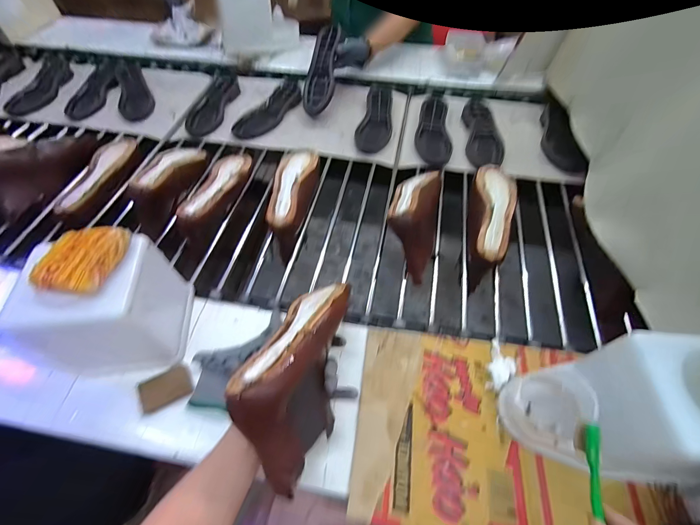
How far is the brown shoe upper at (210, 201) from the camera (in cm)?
72.4
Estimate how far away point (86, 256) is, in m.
0.40
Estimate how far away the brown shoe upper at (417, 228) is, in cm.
67.2
